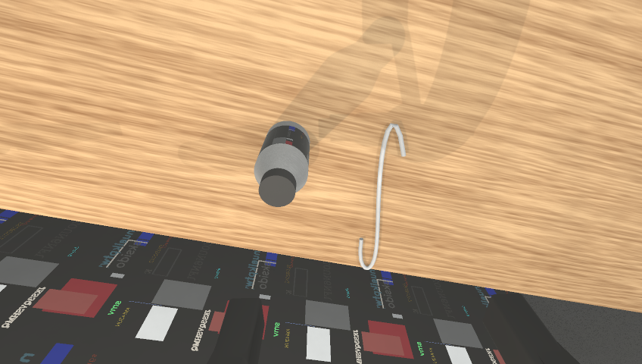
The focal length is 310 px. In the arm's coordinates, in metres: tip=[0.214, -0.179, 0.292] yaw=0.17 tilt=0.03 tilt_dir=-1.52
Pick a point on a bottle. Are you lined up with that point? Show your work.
Bottle: pixel (282, 163)
Where the gripper would land: (334, 98)
Gap right in the image ≈ -0.047 m
Gap up in the image ≈ -0.031 m
Image right, in the arm's axes = (cos(yaw), sin(yaw)) = (cos(0.17), sin(0.17)) = (0.986, 0.169)
Image up, in the arm's axes = (-sin(yaw), cos(yaw)) = (-0.169, 0.986)
Move = gap right × image right + gap up × image up = -0.047 × (0.986, 0.169) + (-0.031) × (-0.169, 0.986) = (-0.041, -0.039) m
New position = tip + move = (0.214, -0.179) + (-0.041, -0.039) = (0.173, -0.218) m
Length of the move = √((-0.041)² + (-0.039)²) = 0.057 m
Lined up (within 0.02 m)? 0.057 ≥ 0.02, so no
